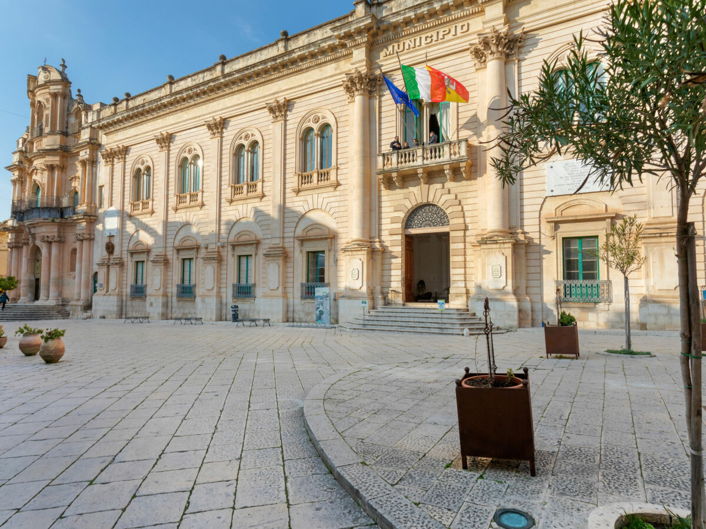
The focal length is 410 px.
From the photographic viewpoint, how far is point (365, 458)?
11.5ft

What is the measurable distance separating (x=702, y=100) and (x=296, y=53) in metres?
19.5

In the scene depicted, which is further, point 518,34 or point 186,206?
point 186,206

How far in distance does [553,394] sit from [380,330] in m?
9.35

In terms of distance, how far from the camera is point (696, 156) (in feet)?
7.16

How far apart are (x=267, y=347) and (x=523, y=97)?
31.1 ft

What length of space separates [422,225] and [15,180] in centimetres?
3680

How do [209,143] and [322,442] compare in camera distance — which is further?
[209,143]

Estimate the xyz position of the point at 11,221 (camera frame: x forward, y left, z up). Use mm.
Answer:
(32469, 26991, 3417)

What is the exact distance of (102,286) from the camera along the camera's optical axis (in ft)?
84.6

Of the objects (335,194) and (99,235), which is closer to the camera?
(335,194)

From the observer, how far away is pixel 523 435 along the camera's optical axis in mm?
3162

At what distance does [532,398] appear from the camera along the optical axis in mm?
5277

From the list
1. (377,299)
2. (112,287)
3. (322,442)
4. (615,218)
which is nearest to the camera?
(322,442)

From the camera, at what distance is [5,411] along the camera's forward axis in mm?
5309

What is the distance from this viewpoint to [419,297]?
66.4 ft

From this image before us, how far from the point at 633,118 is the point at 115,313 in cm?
2771

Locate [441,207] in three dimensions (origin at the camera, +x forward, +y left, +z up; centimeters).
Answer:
(1603, -346, 222)

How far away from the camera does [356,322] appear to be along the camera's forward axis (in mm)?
15492

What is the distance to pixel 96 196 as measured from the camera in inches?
1093

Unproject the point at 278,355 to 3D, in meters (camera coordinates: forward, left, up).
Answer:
(9.48, 1.72, -2.10)

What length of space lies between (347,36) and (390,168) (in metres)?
6.25

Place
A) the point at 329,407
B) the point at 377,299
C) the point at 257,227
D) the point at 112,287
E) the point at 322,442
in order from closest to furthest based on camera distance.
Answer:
1. the point at 322,442
2. the point at 329,407
3. the point at 377,299
4. the point at 257,227
5. the point at 112,287
